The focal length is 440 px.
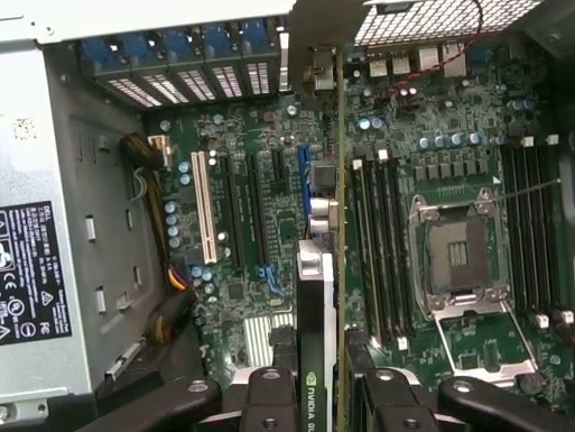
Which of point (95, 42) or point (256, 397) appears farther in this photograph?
point (95, 42)

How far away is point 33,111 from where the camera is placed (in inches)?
7.99

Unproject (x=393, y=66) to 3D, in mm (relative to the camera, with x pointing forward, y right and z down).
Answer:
(334, 82, -115)

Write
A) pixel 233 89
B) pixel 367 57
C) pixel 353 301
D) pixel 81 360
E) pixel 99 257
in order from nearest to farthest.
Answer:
pixel 81 360, pixel 99 257, pixel 233 89, pixel 367 57, pixel 353 301

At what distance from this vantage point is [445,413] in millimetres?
98

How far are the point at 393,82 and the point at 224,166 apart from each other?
15.0cm

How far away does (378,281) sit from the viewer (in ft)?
1.170

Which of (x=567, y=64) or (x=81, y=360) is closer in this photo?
(x=81, y=360)

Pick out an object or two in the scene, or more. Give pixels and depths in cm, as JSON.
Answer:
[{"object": "card", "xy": [316, 312], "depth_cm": 13.0}]

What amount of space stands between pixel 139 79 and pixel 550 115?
0.318 m

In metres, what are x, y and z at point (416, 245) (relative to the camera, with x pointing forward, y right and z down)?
(0.357, 0.105, 0.024)

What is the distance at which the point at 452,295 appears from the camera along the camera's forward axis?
35.9 cm

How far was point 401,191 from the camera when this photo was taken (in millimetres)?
356

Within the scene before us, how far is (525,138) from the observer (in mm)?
336

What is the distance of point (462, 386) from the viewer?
0.101m

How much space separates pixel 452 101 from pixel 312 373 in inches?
11.45

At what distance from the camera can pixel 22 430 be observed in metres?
0.212

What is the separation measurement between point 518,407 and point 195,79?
0.799 ft
